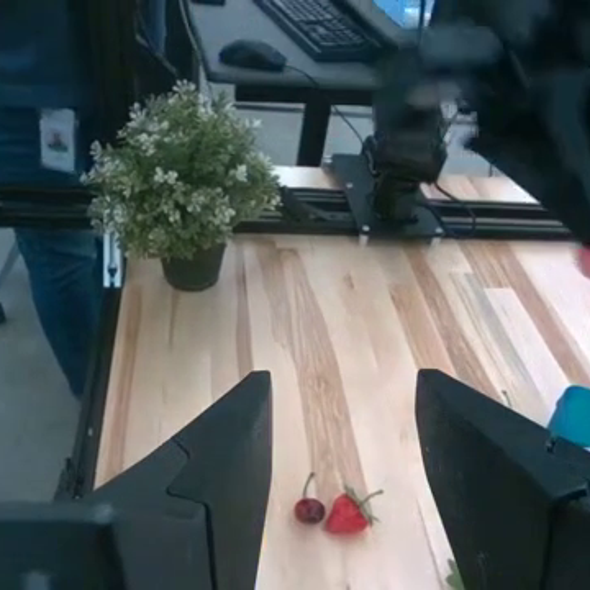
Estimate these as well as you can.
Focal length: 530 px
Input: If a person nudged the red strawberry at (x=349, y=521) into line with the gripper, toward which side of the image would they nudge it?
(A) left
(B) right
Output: A
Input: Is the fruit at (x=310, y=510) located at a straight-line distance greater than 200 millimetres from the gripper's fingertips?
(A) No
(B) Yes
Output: B
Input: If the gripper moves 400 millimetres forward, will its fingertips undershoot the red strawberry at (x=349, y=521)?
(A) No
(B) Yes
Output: A
